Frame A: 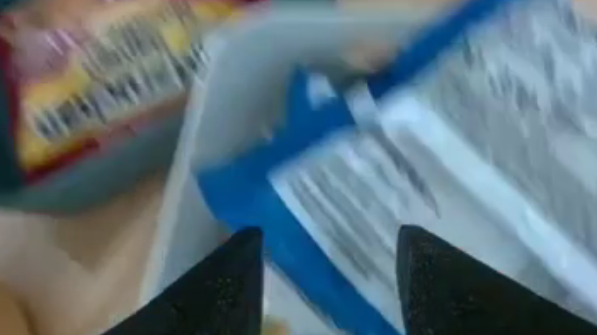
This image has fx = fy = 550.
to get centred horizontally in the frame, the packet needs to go right.
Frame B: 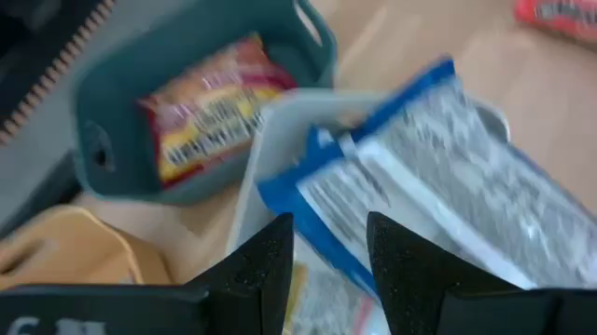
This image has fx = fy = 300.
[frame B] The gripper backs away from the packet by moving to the right.
